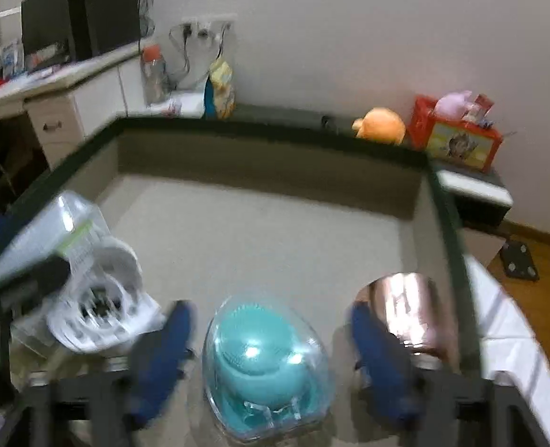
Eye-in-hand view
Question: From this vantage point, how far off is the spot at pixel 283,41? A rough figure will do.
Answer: 38 inches

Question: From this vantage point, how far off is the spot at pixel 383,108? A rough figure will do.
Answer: 41 inches

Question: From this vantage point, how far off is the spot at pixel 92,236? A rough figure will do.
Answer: 5 inches

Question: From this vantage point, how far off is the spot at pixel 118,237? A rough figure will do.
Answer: 8 inches

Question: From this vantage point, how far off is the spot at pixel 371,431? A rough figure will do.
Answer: 4 inches

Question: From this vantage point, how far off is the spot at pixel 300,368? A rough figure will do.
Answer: 4 inches

